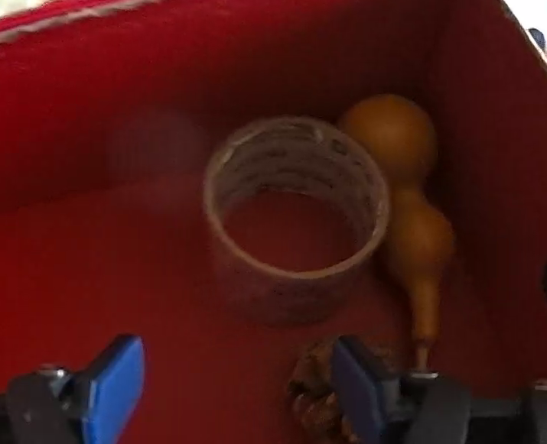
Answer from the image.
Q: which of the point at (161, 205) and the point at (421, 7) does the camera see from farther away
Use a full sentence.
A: Ranking the point at (161, 205) and the point at (421, 7) by depth, the farther comes out as the point at (161, 205).
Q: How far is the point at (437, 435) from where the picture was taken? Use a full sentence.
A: From the viewpoint of this photo, the point at (437, 435) is 0.080 m away.
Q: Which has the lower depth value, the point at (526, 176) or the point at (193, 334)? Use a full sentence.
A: Between the point at (193, 334) and the point at (526, 176), the nearer to the camera turns out to be the point at (526, 176).
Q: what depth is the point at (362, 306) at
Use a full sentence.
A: The depth of the point at (362, 306) is 0.268 m.
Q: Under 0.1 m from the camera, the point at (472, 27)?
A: No.
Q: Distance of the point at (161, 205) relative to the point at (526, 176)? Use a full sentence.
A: In the real scene, the point at (526, 176) and the point at (161, 205) are separated by 0.181 m, point to point.
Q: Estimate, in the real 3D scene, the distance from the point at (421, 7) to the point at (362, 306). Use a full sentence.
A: A straight line from the point at (421, 7) to the point at (362, 306) would be 0.145 m long.
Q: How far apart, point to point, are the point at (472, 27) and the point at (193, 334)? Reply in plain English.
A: Straight-line distance, the point at (472, 27) to the point at (193, 334): 0.192 m.
